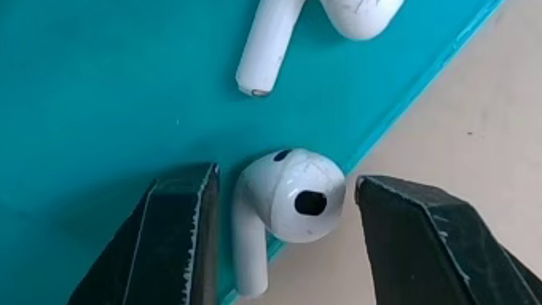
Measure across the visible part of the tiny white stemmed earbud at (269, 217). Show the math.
Physical span ≈ 2.2 cm
Edge pixels: (233, 249), (331, 162)
Apparent span = √((331 - 233)² + (249 - 162)²) = 131 px
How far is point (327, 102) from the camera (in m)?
0.10
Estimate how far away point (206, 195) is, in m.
0.09
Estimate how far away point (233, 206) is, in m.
0.10
